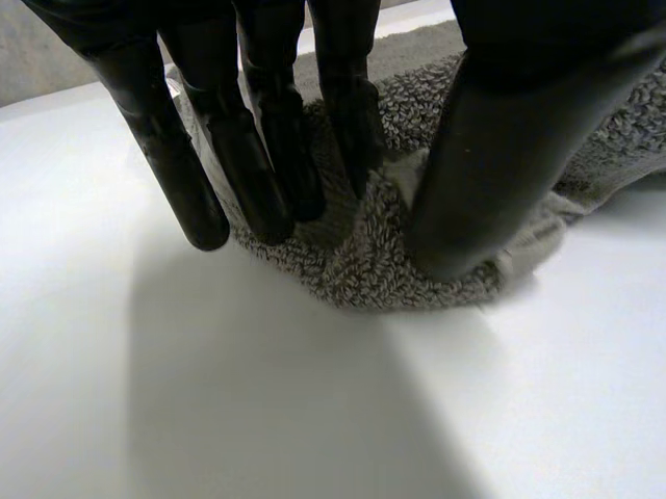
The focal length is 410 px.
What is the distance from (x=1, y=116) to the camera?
0.502 meters

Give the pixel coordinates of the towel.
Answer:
[364, 270]

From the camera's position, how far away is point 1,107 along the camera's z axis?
56.5 cm

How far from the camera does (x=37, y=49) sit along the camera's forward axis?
547mm
